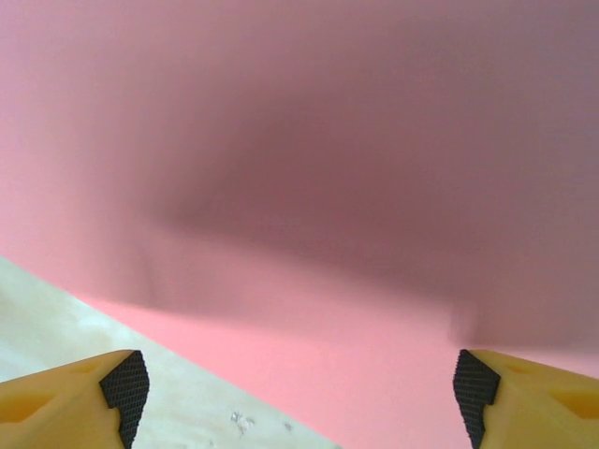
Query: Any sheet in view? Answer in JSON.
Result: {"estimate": true}
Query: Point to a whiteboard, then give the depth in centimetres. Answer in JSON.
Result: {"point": null, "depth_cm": null}
